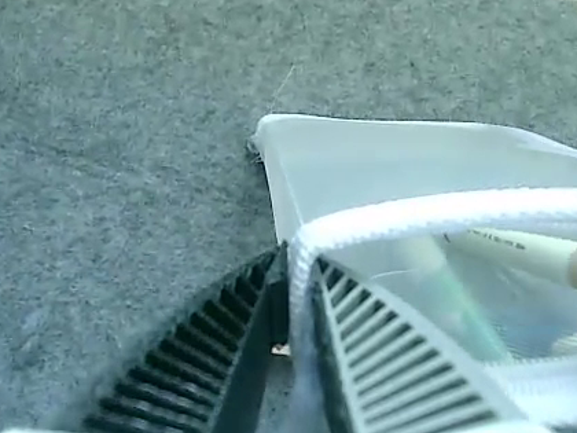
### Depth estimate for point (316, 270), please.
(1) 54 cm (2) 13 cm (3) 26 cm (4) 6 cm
2

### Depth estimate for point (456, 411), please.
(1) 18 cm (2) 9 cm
2

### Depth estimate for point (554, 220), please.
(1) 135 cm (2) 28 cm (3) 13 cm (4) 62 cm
3

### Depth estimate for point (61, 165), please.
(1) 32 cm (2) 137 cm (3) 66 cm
1

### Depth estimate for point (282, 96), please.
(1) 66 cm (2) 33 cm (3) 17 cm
2

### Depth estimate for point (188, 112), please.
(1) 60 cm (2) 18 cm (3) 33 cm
3

